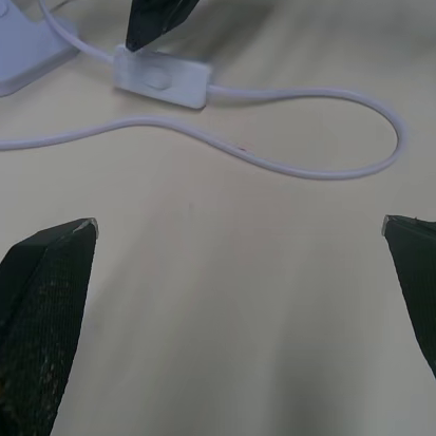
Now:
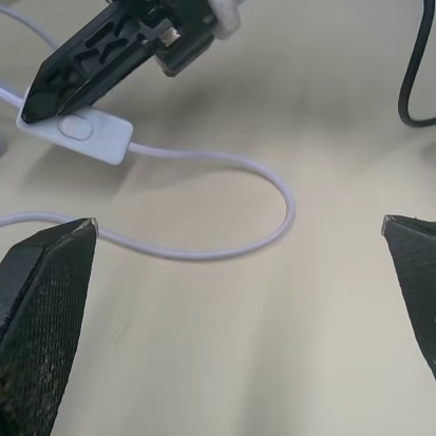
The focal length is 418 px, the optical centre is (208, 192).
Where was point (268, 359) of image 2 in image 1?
[326, 257]
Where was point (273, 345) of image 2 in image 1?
[332, 246]
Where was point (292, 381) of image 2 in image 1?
[349, 279]
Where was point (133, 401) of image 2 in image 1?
[191, 275]
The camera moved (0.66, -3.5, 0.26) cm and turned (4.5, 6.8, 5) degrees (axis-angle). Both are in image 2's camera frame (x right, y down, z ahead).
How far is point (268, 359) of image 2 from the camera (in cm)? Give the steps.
Same point in image 1: (326, 257)
Lens distortion: small
Corrected for the turn = (326, 257) rotated by (-4.5, -6.8, -5) degrees = (282, 281)
Parallax in y = 281 − 359 = -78 px
Pixels from centre = 281 − 192 = 89 px
Depth = (focal length × move down − pixels from centre × move ahead) / parallax = (418 × (-3.5) − 89 × 0.26) / (-78) = (-1463 − 23.14) / (-78) = -1486.14 / (-78) = 19.1 cm
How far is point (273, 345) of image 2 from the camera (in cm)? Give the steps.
Same point in image 1: (332, 246)
Lens distortion: small
Corrected for the turn = (332, 246) rotated by (-4.5, -6.8, -5) degrees = (286, 269)
Parallax in y = 269 − 345 = -76 px
Pixels from centre = 269 − 192 = 77 px
Depth = (focal length × move down − pixels from centre × move ahead) / parallax = (418 × (-3.5) − 77 × 0.26) / (-76) = (-1463 − 20.02) / (-76) = -1483.02 / (-76) = 19.5 cm
